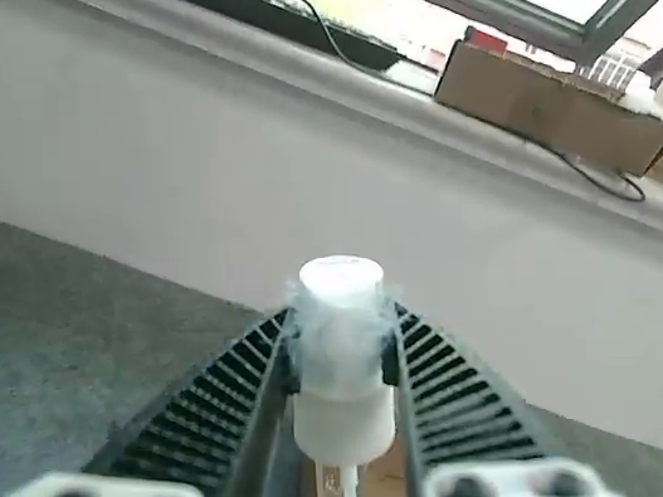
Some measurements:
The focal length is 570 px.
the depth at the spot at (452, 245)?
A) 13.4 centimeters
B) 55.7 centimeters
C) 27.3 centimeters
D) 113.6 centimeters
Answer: B)
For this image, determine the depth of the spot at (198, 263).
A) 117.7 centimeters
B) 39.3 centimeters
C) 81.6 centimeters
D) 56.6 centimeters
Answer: D)
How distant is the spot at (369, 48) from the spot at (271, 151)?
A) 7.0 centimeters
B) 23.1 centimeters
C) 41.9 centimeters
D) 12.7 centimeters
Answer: D)
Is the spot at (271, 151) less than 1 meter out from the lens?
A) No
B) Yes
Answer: B)
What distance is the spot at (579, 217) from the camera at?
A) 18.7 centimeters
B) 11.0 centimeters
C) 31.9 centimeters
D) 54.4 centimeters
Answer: D)
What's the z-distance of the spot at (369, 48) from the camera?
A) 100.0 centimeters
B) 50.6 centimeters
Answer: B)
